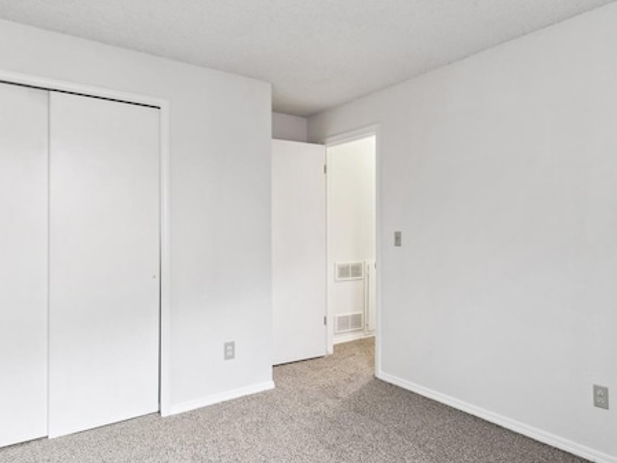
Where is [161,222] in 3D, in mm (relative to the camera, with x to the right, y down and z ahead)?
(-960, -60, 3160)

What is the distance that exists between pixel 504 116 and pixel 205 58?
78.2 inches

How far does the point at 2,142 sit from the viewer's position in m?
2.72

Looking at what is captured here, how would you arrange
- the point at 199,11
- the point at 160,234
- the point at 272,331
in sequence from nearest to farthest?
the point at 199,11 < the point at 160,234 < the point at 272,331

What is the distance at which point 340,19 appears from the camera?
2489 mm

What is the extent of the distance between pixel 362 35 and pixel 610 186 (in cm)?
160

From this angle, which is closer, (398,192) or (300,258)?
(398,192)

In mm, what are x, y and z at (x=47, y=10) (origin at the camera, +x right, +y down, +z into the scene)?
(-1348, -1154, 2543)

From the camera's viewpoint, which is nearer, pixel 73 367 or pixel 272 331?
pixel 73 367

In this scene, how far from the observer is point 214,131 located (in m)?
3.35

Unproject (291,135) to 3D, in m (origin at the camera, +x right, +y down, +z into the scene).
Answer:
(-0.16, -0.96, 4.64)

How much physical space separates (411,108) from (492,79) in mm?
712

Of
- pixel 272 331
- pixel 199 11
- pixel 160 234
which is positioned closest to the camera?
pixel 199 11

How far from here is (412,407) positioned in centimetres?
307

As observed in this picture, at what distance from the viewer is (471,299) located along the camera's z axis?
294 cm

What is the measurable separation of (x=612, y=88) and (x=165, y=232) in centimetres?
275

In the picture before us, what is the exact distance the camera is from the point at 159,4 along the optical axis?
95.2 inches

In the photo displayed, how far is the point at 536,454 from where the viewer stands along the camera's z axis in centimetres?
235

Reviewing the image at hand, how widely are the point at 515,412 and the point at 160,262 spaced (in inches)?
96.1

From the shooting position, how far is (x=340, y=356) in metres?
4.33

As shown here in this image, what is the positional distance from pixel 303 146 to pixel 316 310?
1535mm

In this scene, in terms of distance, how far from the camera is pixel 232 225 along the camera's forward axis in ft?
11.2

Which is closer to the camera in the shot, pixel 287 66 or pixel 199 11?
pixel 199 11
